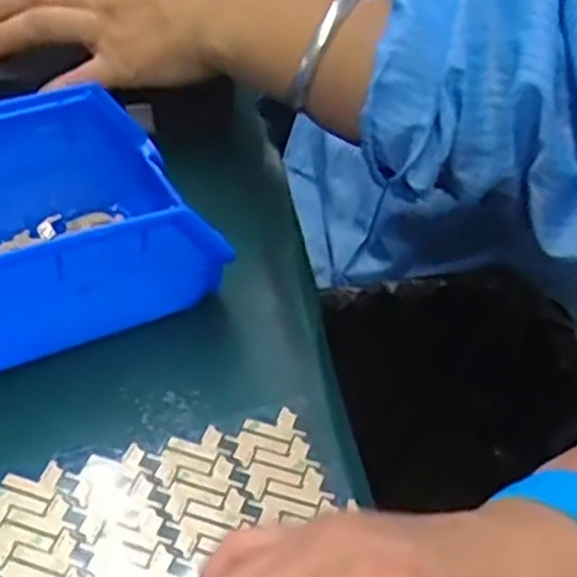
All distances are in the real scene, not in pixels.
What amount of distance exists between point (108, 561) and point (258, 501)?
2.47 inches

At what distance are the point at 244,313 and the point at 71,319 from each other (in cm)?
8.8

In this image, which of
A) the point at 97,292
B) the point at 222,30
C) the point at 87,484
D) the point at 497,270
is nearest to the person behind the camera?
the point at 87,484

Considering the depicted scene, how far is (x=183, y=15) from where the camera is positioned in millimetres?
438

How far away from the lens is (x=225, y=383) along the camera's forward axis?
0.366 metres

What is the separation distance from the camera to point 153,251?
349 mm

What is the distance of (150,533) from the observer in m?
0.305

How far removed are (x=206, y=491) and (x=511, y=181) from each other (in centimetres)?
19.5

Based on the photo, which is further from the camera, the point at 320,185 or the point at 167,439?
the point at 320,185

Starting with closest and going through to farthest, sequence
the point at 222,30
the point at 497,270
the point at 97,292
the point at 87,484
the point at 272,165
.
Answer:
the point at 87,484 → the point at 97,292 → the point at 222,30 → the point at 272,165 → the point at 497,270

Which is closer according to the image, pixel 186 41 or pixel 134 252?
pixel 134 252

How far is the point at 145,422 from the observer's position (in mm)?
346

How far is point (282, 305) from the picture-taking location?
40.3cm

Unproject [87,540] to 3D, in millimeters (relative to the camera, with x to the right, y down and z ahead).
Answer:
(-77, 96, 301)

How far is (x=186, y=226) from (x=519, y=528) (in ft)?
0.619

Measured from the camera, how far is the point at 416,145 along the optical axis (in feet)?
1.249

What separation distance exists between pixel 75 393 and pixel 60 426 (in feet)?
0.061

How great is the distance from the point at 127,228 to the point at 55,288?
0.040m

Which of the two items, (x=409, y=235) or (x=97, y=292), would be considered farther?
(x=409, y=235)

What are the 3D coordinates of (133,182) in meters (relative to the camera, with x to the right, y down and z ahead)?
(-0.082, -0.056, 0.436)

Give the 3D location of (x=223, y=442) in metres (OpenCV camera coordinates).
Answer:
(-0.028, 0.065, 0.337)

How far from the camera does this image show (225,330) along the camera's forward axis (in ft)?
1.288

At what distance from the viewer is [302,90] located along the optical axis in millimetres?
420
